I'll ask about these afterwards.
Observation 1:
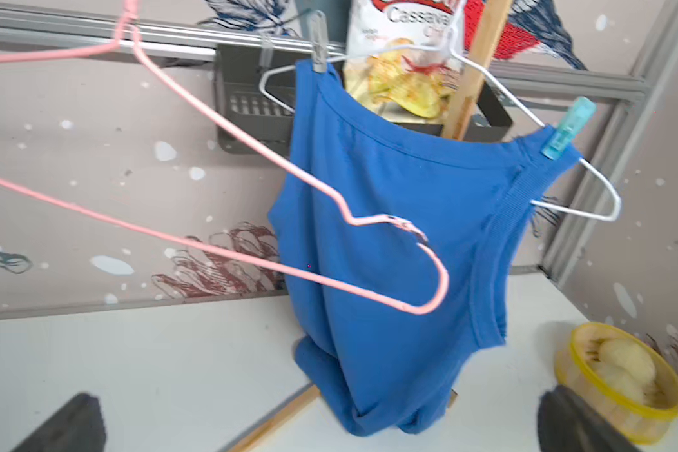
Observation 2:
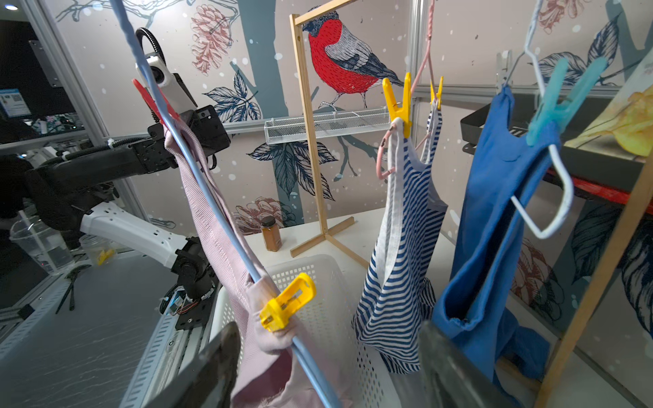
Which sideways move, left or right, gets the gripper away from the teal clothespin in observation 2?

left

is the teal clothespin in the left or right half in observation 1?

right

